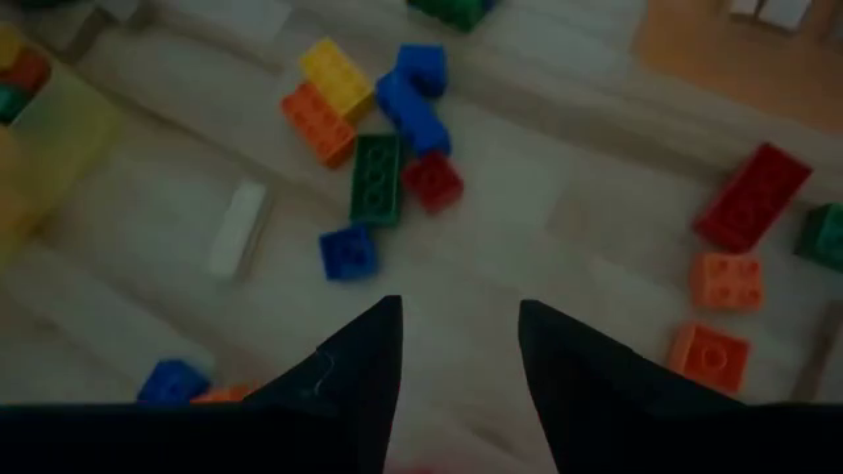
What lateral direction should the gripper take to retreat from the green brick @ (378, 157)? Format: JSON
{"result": "right"}
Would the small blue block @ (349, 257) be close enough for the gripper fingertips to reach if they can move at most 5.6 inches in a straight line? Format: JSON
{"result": false}
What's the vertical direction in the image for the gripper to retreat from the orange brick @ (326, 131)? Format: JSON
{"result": "down"}
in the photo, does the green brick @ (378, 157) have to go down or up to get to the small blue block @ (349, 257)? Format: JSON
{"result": "down"}
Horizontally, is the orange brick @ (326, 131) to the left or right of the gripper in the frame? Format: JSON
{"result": "left"}
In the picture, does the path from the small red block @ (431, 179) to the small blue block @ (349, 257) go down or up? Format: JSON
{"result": "down"}
